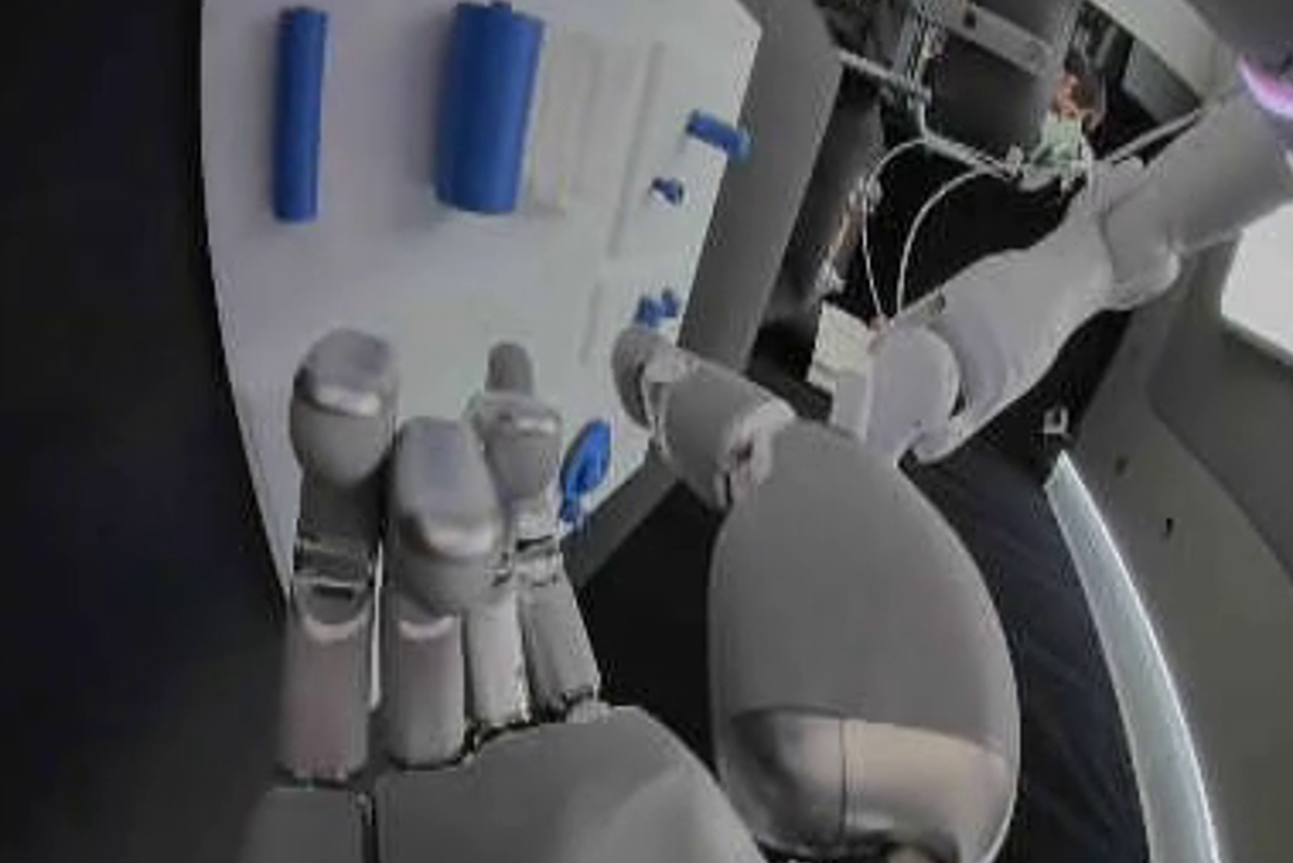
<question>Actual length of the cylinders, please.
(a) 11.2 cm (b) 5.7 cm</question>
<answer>b</answer>
